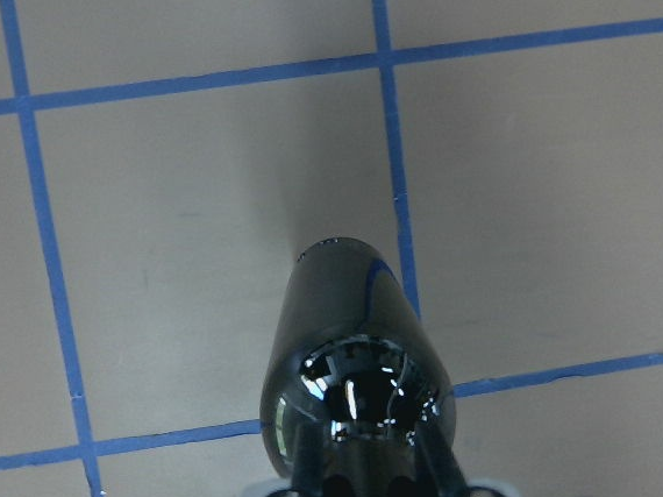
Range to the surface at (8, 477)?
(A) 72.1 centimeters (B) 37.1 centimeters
(B) 37.1 centimeters
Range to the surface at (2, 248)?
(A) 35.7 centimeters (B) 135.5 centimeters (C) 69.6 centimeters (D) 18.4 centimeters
(A) 35.7 centimeters
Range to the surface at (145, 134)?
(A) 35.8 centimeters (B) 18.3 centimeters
(A) 35.8 centimeters
